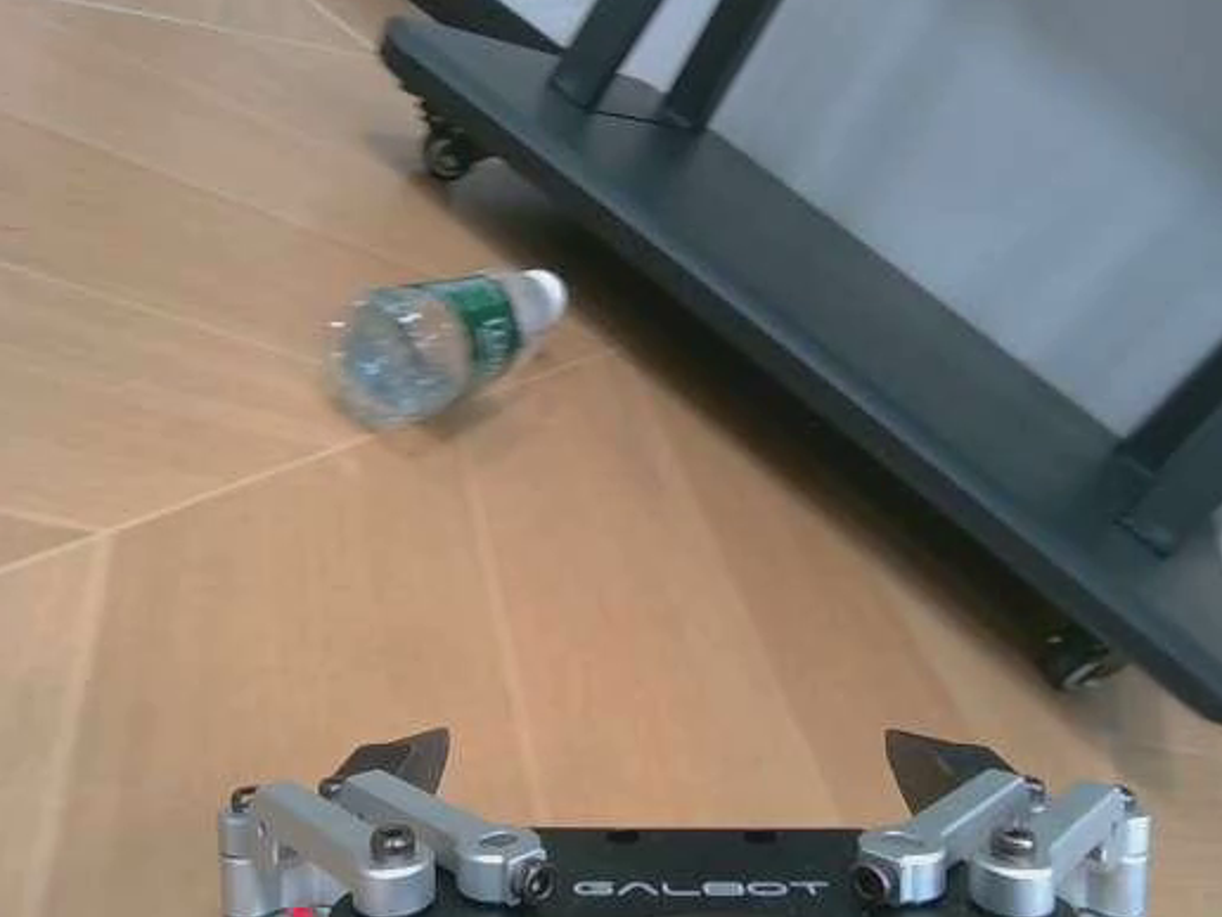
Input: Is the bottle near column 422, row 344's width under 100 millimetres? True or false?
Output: true
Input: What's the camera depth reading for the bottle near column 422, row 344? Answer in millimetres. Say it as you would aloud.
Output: three hundred ninety-three millimetres
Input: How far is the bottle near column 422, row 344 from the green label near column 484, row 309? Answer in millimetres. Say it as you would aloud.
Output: forty-eight millimetres
